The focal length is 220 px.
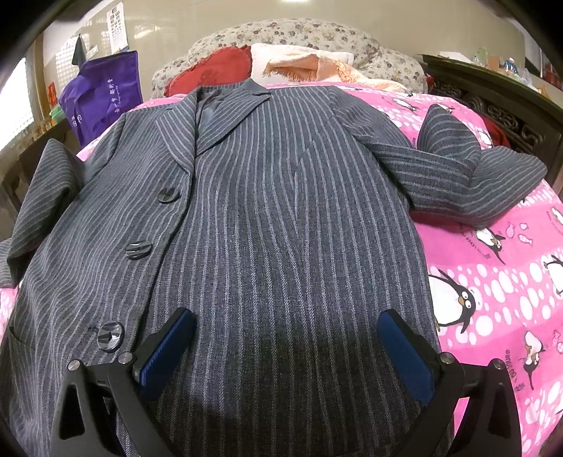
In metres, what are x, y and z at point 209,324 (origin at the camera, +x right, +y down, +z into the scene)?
(-0.038, 0.039, 0.102)

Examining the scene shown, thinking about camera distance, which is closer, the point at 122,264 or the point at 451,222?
the point at 122,264

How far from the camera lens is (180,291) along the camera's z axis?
112 mm

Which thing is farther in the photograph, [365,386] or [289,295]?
[289,295]

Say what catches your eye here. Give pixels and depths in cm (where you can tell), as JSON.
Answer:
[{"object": "dark carved wooden cabinet", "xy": [499, 102]}, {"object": "floral headboard", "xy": [289, 33]}, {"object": "pink penguin-print cover", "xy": [493, 281]}, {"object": "grey pinstriped suit jacket", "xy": [274, 210], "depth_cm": 15.1}, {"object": "purple bag", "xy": [102, 98]}, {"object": "orange towel", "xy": [302, 63], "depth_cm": 49.9}]

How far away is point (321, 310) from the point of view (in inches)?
4.23

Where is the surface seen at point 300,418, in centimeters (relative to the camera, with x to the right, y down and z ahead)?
(0.8, 7.6, 7.5)

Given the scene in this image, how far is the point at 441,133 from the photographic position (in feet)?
0.434

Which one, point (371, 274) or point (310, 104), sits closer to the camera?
point (371, 274)

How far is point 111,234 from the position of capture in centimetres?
14.2

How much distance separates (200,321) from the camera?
10.3 centimetres

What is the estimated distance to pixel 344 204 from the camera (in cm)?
14.4

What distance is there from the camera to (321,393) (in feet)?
0.271

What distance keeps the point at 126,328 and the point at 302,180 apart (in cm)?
16.0

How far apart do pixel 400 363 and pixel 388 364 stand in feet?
0.048

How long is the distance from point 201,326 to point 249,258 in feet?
0.157

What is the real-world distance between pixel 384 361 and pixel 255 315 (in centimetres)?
7.0

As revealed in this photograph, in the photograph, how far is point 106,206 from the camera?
0.169 m
